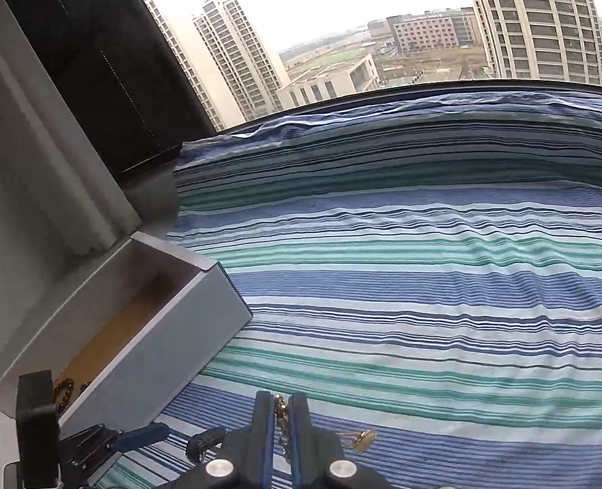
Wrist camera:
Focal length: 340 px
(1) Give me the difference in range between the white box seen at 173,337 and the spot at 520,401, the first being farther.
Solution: 5.3 inches
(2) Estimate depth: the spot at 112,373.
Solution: 12.5 inches
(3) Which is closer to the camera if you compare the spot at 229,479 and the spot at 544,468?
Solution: the spot at 229,479
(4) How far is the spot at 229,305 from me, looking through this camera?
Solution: 16.7 inches
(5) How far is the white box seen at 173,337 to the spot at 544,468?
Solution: 16.2 inches
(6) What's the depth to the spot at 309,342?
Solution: 15.2 inches
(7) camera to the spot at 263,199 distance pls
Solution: 28.9 inches
